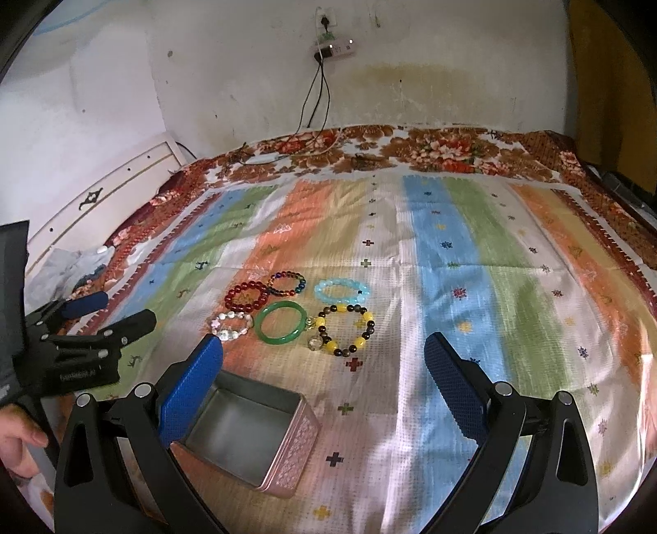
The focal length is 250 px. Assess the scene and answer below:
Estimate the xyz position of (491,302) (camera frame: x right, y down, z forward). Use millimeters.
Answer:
(233, 48, 302)

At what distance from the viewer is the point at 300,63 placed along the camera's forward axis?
31.52 inches

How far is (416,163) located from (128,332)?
2.728 ft

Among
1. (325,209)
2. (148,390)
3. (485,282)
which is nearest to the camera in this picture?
(148,390)

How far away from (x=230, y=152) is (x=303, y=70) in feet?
1.737

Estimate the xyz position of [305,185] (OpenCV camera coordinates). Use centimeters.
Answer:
(-6.4, -24.3, 70.7)

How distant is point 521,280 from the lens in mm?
318

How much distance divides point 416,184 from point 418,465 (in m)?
0.631

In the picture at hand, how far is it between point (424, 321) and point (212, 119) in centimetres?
130.0

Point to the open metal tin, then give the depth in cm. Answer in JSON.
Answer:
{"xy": [251, 436], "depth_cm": 21.6}

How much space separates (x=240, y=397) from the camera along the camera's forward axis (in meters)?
0.255

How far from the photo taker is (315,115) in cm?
95.7

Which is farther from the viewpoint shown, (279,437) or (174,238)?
(174,238)

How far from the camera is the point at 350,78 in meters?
0.818

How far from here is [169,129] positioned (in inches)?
41.98

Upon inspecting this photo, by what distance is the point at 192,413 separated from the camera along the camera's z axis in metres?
0.074

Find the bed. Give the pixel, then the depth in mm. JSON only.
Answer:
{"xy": [534, 329], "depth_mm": 250}

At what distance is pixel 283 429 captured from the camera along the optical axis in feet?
0.722

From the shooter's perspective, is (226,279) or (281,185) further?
(281,185)
